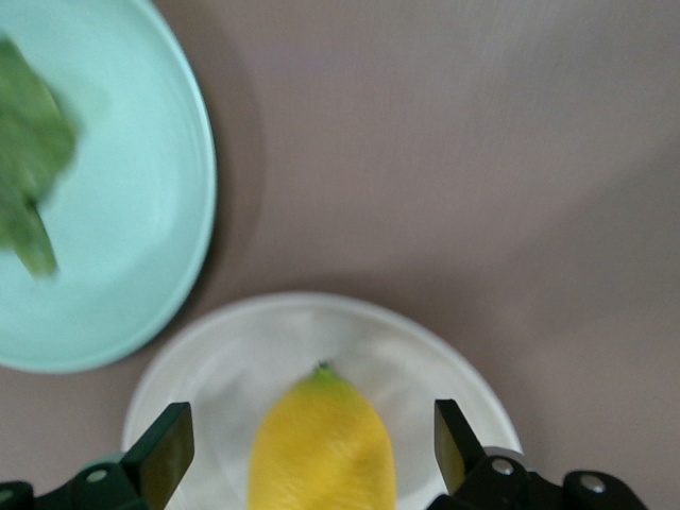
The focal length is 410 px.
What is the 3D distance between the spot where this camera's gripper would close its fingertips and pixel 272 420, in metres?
0.02

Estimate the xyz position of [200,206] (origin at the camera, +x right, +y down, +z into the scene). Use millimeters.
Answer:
(-64, -23, 185)

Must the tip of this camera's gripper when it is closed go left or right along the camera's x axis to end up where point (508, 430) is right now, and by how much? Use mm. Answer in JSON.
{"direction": "right", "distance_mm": 82}

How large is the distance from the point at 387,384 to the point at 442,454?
5.5cm

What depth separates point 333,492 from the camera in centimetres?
15.3

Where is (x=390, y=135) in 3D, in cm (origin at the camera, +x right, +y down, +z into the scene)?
(2.1, -5.2, 17.7)

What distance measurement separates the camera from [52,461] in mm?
251

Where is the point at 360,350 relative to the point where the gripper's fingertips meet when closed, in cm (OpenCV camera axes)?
(1.9, -1.7, 2.4)

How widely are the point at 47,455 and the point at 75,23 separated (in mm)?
245

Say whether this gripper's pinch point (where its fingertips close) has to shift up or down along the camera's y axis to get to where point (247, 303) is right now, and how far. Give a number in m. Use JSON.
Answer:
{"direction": "up", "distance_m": 0.039}

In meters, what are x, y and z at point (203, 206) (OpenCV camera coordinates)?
(-0.062, -0.022, 0.184)

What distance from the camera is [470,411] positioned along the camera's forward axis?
181 mm

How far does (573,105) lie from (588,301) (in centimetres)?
8.2

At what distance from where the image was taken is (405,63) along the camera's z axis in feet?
0.56

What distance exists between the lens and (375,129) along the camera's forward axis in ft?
0.58

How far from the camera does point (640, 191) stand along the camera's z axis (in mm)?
165

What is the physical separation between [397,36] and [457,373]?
144mm

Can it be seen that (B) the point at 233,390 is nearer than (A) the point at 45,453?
Yes

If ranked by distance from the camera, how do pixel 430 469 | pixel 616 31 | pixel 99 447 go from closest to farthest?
pixel 616 31, pixel 430 469, pixel 99 447

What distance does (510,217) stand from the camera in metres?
0.17

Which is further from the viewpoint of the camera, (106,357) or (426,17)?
(106,357)

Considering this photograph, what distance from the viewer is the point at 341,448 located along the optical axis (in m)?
0.16

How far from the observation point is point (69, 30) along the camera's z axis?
0.612ft

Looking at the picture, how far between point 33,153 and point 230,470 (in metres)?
0.19

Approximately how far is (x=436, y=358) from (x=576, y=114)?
115mm

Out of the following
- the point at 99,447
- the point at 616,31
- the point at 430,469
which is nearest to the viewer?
the point at 616,31

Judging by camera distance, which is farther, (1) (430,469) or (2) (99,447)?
(2) (99,447)
